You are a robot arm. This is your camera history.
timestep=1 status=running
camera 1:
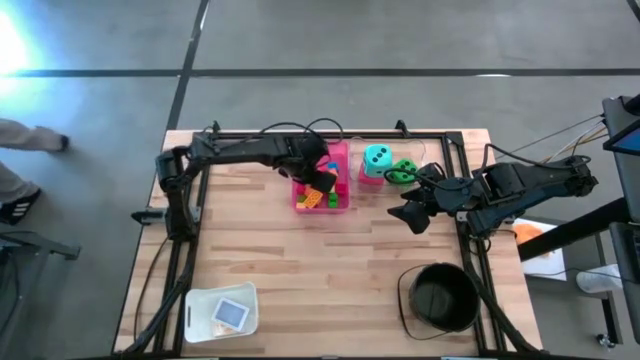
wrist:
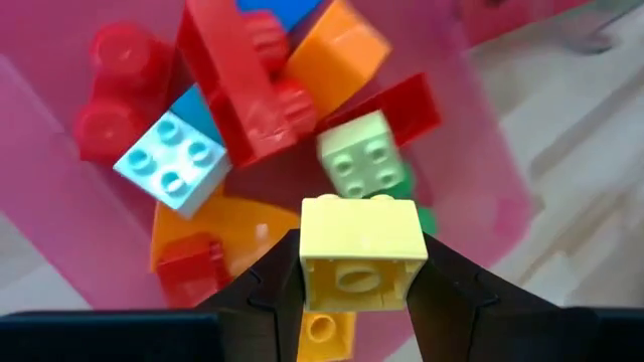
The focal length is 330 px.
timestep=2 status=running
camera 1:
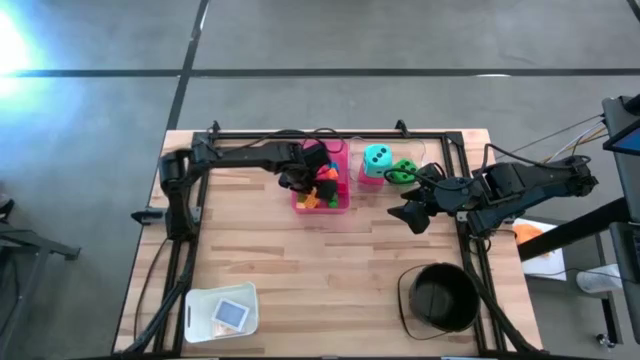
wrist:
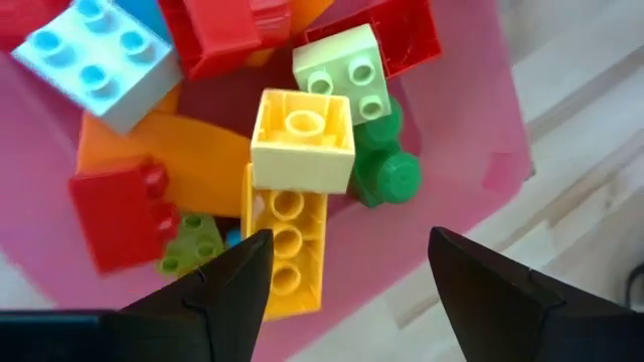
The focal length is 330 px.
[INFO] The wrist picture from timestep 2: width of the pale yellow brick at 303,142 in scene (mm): 32
